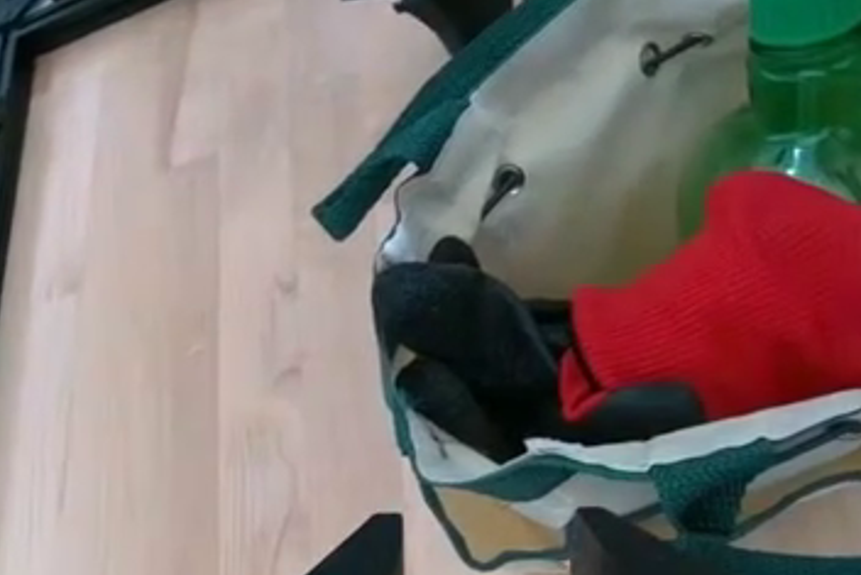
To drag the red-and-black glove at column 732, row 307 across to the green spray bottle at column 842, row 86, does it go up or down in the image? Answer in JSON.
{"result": "up"}

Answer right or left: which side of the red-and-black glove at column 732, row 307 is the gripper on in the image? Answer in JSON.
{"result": "left"}

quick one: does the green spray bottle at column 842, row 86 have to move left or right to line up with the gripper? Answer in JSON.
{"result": "left"}

